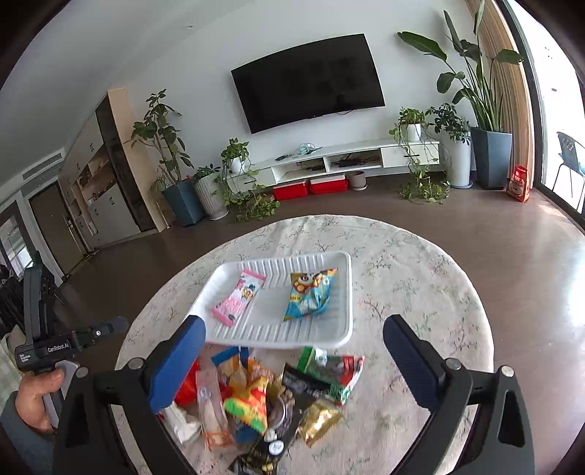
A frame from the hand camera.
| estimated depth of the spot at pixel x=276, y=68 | 1.57 metres |
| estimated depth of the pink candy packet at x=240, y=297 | 0.38 metres |
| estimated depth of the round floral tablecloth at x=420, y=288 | 0.30 metres |
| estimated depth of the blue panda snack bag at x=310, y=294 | 0.31 metres |
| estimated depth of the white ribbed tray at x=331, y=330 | 0.29 metres |
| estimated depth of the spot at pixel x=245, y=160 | 2.10 metres |
